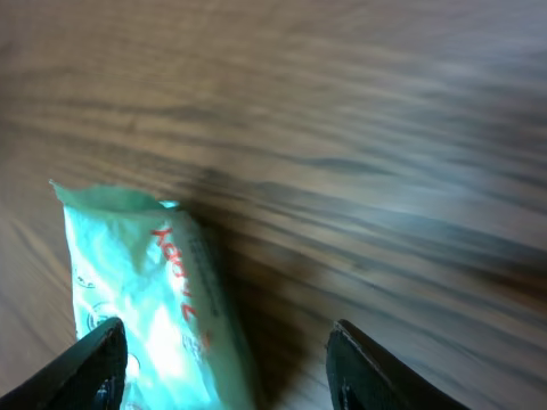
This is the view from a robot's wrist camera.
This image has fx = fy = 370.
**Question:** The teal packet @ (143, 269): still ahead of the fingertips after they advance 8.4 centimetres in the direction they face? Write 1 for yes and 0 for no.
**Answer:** 0

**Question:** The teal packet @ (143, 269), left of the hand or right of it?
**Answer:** Left

